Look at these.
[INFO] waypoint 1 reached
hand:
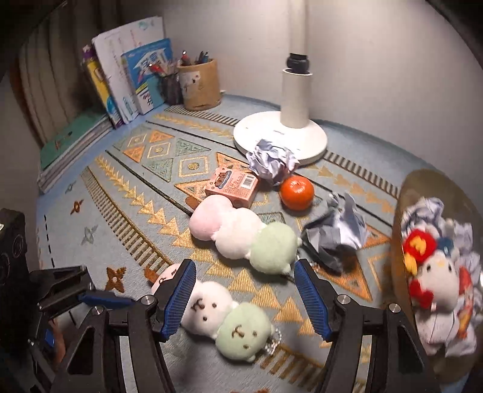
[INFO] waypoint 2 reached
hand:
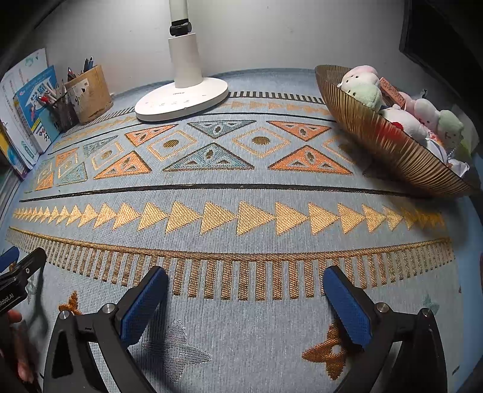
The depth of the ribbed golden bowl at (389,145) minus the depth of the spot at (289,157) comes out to -2.6 inches.
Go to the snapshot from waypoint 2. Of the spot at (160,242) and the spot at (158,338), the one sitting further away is the spot at (160,242).
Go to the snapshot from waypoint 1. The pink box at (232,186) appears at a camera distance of 8.5 inches.
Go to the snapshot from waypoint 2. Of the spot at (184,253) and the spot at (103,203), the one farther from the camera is the spot at (103,203).
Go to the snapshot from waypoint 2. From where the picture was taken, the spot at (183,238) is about 5.0 inches away.
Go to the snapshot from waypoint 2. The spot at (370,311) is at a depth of 2.3 inches.
